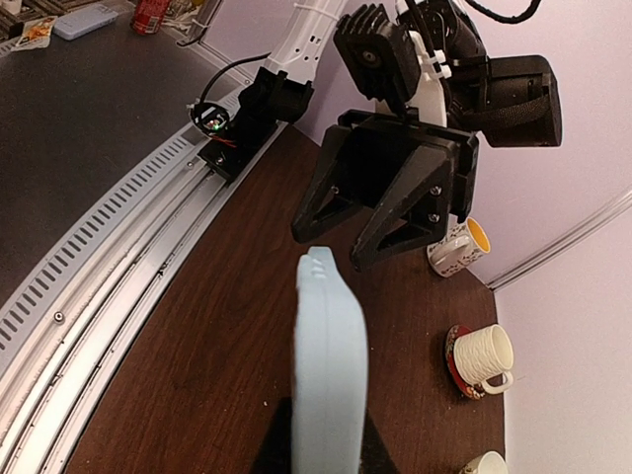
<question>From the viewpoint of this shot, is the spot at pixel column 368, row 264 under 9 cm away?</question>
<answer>no</answer>
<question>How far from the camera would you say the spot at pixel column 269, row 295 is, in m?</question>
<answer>Depth: 0.419 m.</answer>
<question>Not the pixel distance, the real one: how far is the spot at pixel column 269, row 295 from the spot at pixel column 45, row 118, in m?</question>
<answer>Just about 0.394 m.</answer>
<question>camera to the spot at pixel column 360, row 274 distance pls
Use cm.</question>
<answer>Depth: 54.6 cm.</answer>
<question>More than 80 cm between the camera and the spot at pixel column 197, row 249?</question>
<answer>no</answer>
